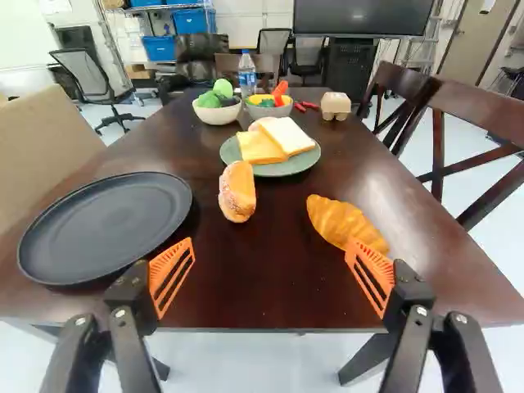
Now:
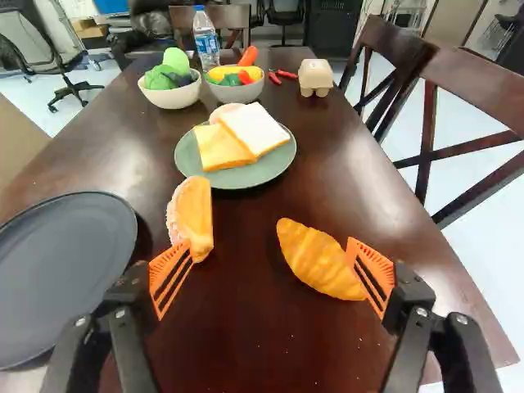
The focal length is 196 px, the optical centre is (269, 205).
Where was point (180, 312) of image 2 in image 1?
[225, 257]
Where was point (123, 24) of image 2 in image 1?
[168, 70]
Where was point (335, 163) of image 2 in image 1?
[354, 165]
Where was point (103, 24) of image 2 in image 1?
[151, 69]
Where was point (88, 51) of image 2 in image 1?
[136, 89]
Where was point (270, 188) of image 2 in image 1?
[298, 180]
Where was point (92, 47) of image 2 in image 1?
[139, 86]
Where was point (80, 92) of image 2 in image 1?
[124, 121]
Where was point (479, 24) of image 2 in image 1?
[486, 76]
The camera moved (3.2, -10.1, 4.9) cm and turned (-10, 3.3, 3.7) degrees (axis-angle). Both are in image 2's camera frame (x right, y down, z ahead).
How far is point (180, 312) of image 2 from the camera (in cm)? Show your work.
Same point in image 1: (225, 257)
Lens distortion: small
Corrected for the turn = (225, 257) rotated by (10, -3.3, -3.7) degrees = (217, 225)
Disparity in y = 225 - 312 = -87 px
Pixels from centre = 225 - 205 = 20 px
Depth = (focal length × move down - pixels from centre × move ahead) / disparity = (196 × (-10.1) - 20 × 4.9) / (-87) = (-1979.6 - 98) / (-87) = -2077.6 / (-87) = 23.9 cm
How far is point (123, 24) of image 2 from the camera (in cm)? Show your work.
Same point in image 1: (168, 70)
Lens distortion: too large to triangulate
Estimated depth ≈ 252.7 cm
